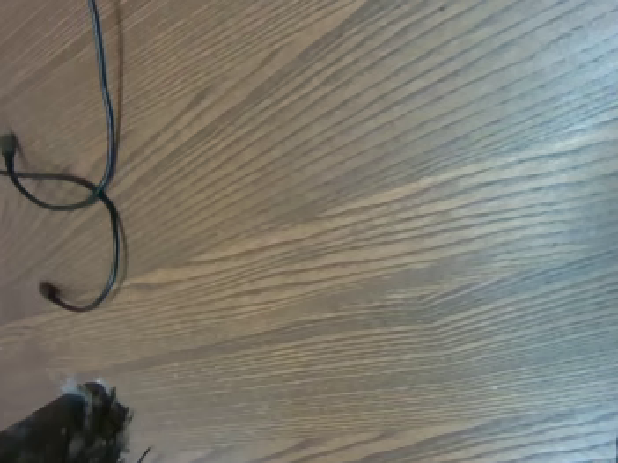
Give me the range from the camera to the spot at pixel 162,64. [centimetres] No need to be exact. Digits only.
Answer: 47
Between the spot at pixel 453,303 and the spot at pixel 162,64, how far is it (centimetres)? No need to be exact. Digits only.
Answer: 29
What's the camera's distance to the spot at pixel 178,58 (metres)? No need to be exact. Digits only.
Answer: 0.46
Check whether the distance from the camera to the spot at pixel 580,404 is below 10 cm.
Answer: no
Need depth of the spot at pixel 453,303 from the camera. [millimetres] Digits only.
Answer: 366
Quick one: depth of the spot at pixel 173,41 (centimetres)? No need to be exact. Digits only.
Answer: 46
